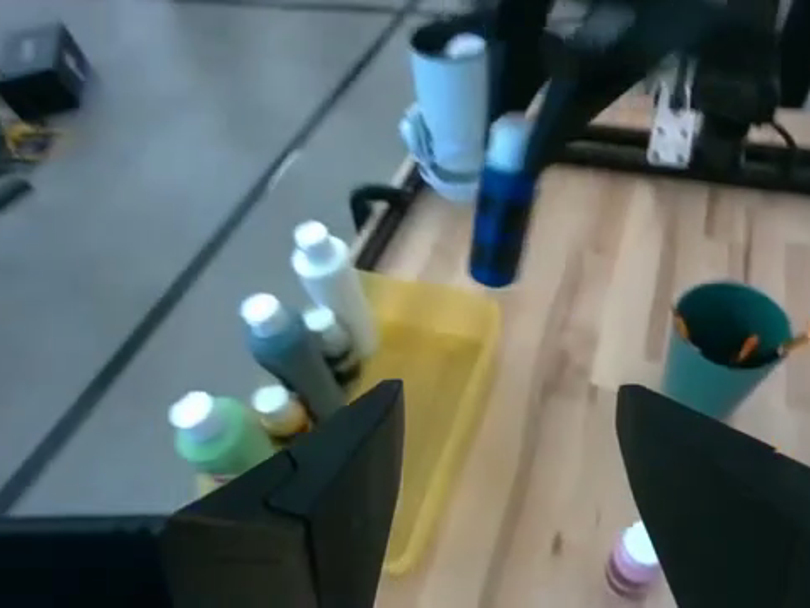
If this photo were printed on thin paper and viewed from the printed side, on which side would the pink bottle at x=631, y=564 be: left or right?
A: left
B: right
B
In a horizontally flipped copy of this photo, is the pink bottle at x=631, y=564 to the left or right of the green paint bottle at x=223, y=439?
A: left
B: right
A
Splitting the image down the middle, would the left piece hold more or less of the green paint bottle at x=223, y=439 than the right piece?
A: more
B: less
A
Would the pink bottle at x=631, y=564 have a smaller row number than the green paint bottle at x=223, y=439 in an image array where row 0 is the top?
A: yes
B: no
B
